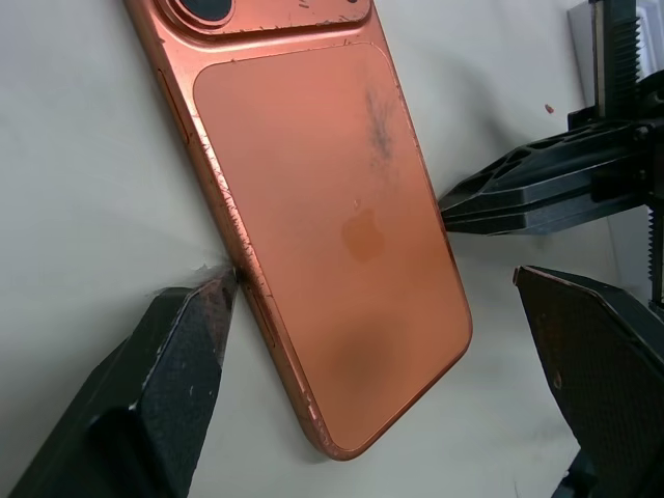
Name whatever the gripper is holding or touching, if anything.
An orange phone, touched at its edges
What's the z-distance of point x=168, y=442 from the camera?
Roughly 62 mm
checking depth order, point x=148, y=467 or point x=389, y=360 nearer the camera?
Point x=148, y=467
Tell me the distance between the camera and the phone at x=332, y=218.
Roughly 107 mm
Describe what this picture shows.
A scuffed, copper-orange phone lies face down on a white surface with black gripper parts on both sides of it.
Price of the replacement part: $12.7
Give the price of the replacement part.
The replacement part costs $12.7.
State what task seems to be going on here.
The gripper seems to be grasping or positioning a phone on a white surface.
